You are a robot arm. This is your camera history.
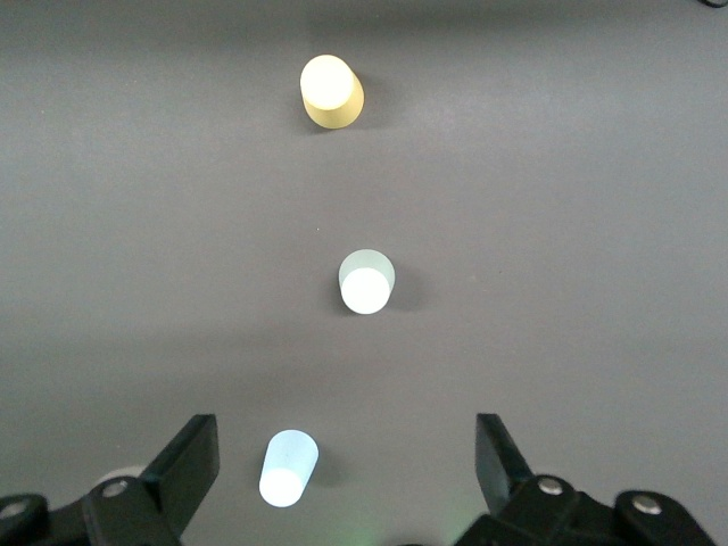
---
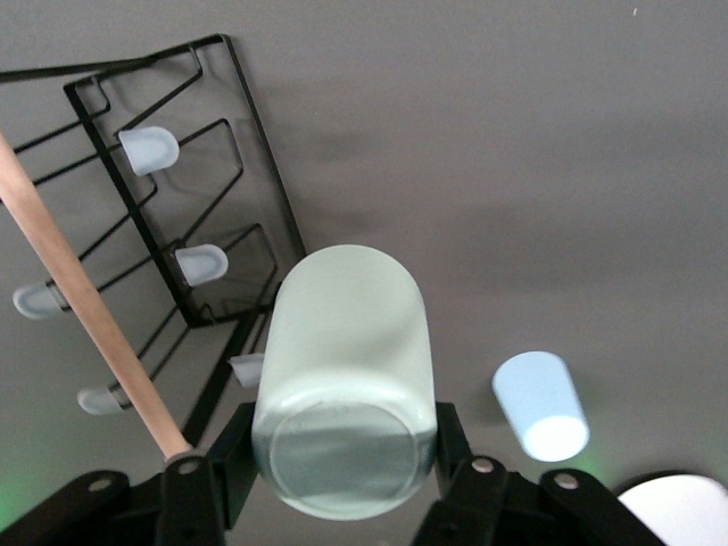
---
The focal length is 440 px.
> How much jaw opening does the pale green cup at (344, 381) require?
roughly 5.7 cm
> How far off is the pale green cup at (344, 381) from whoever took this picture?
I'd estimate 12.6 cm.
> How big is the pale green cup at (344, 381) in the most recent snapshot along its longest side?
Roughly 10.5 cm.
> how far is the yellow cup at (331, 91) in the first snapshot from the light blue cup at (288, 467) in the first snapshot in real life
I'd say 46.9 cm.
